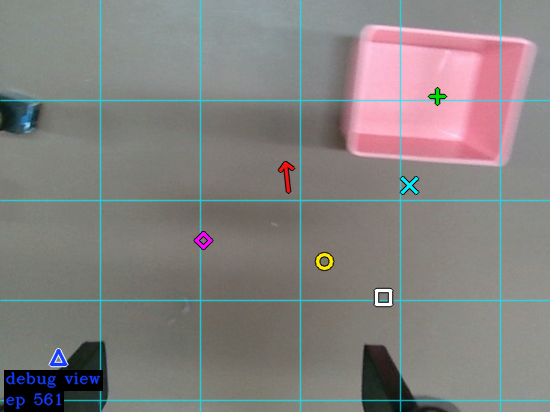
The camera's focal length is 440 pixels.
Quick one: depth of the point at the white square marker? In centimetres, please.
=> 51.5
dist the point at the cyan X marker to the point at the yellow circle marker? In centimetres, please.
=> 12.6
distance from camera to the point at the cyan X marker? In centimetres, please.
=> 47.3
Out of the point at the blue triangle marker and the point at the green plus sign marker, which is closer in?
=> point at the green plus sign marker
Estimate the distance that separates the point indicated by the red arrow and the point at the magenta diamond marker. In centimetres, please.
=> 12.2
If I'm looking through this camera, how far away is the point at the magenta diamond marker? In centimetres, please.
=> 47.5
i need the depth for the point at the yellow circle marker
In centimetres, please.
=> 49.4
